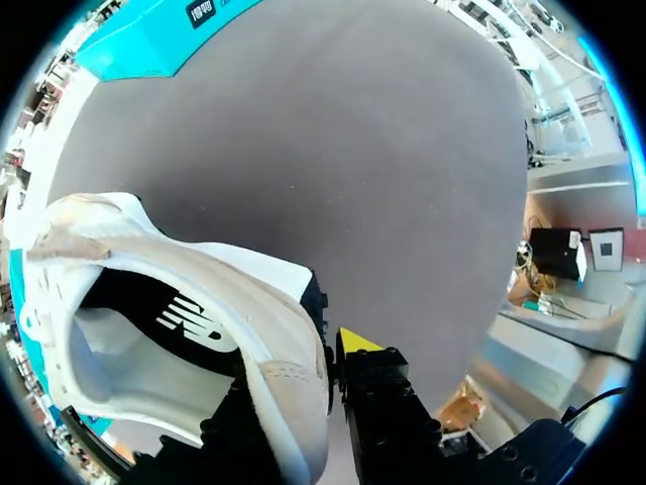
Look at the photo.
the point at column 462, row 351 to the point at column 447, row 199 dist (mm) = 239
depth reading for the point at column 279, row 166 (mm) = 214
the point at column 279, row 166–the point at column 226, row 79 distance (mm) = 160
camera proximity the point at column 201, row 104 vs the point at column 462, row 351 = point at column 201, row 104
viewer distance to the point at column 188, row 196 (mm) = 204
